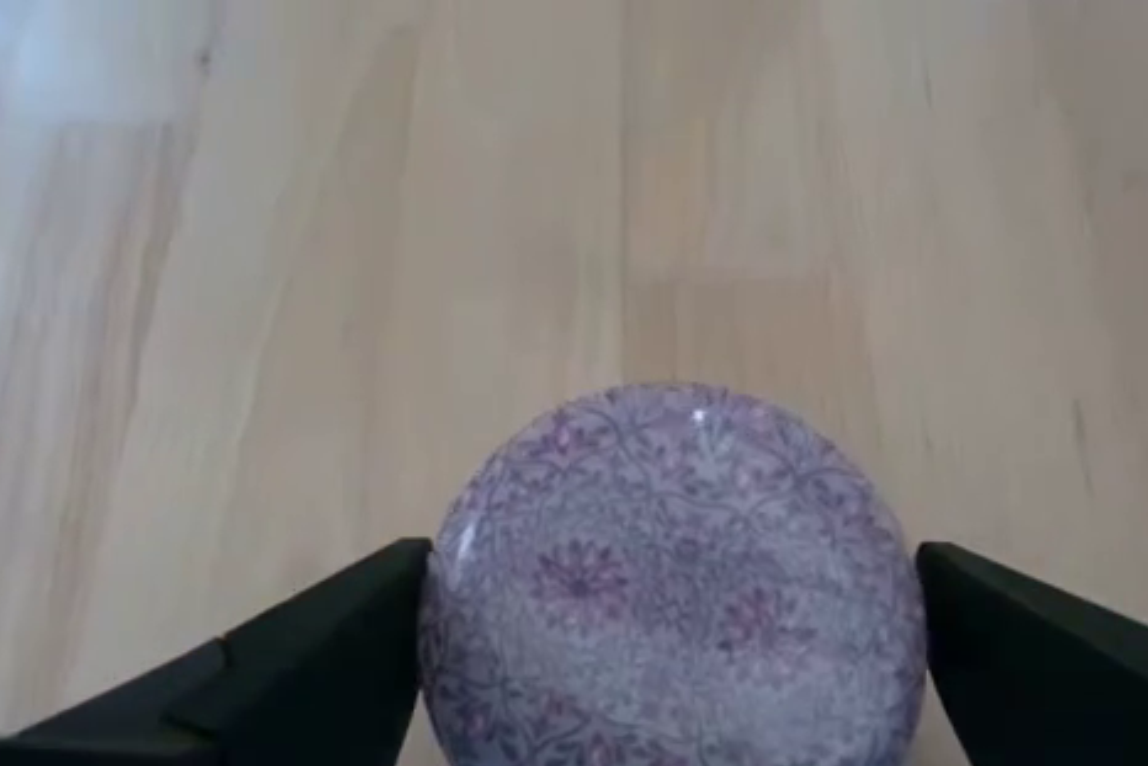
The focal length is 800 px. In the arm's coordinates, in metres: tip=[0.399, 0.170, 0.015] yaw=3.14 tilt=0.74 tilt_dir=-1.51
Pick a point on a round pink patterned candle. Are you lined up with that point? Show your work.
Round pink patterned candle: at (673, 616)
Where the gripper would land if it went straight down: (684, 572)
Error right in the picture ≈ -0.002 m
Error up in the picture ≈ -0.009 m
Picture right, in the arm's axes = (cos(yaw), sin(yaw)) = (cos(3.14), sin(3.14)) = (-1.000, 0.002)
Picture up, in the arm's axes = (-sin(yaw), cos(yaw)) = (-0.002, -1.000)
Move = error right * picture right + error up * picture up = -0.002 * (-1.000, 0.002) + (-0.009) * (-0.002, -1.000) = (0.002, 0.009) m
Goal = tip + move = (0.399, 0.170) + (0.002, 0.009) = (0.401, 0.179) m
Length of the move = sqrt(0.002^2 + 0.009^2) = 0.009 m
Lined up (within 0.02 m)? 0.009 < 0.02, so yes
